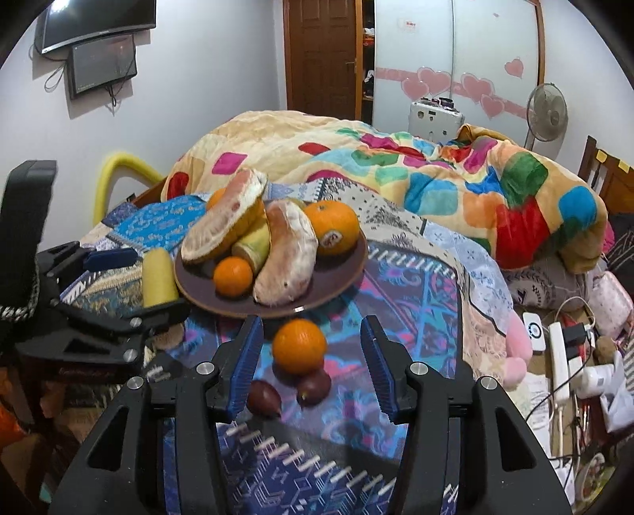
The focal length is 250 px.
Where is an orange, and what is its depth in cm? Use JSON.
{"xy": [300, 346], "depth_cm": 14.5}
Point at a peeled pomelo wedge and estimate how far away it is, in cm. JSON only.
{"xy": [238, 208], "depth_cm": 20.8}
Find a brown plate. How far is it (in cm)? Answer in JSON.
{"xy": [333, 274], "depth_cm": 22.0}
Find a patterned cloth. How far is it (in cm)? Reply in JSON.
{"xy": [494, 192], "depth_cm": 42.7}
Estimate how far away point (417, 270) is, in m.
0.23
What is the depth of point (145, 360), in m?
0.16
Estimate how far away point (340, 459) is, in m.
0.11
